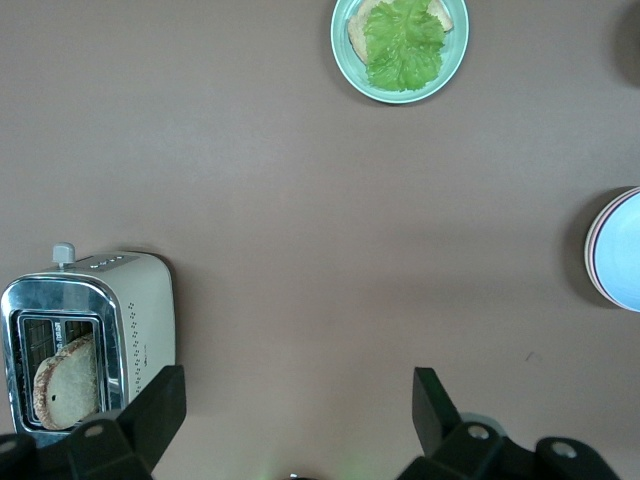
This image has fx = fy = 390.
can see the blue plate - YES
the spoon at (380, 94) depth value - no spoon visible
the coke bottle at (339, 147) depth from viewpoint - not in the image
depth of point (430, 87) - 57.5 cm
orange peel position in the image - can't see any orange peel
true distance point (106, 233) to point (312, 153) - 36.4 cm
